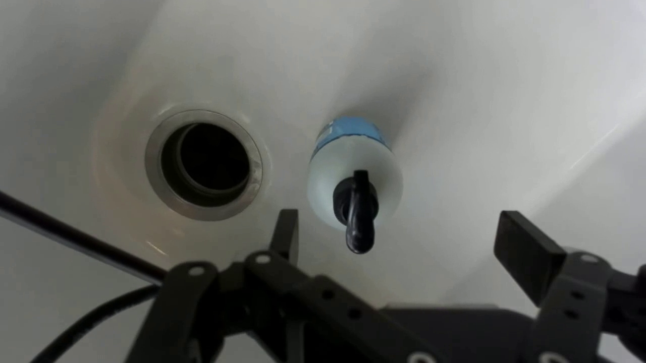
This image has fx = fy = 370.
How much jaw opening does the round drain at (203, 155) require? 12 cm
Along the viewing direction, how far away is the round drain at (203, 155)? Approximately 37 cm.
